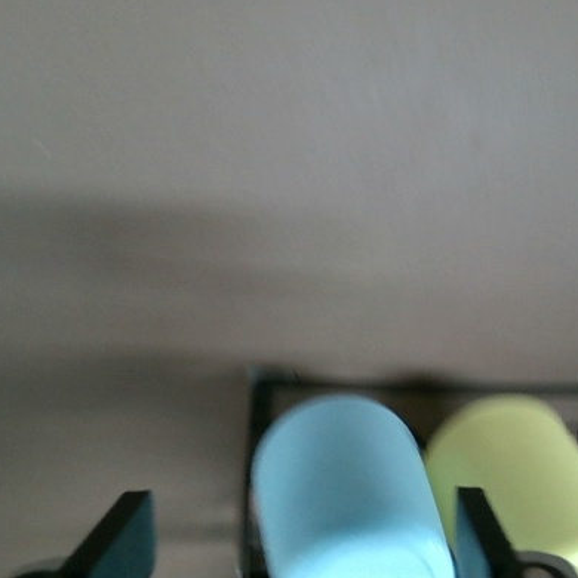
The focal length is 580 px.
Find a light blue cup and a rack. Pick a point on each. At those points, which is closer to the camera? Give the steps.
Light blue cup: at (346, 513), depth ≈ 19.1 cm
Rack: at (434, 399), depth ≈ 35.5 cm
Depths: 19.1 < 35.5
Closer to the camera: light blue cup
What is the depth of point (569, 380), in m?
0.369
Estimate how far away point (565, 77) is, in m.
0.326
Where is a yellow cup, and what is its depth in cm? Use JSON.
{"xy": [531, 476], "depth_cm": 23.5}
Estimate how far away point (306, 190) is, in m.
0.314
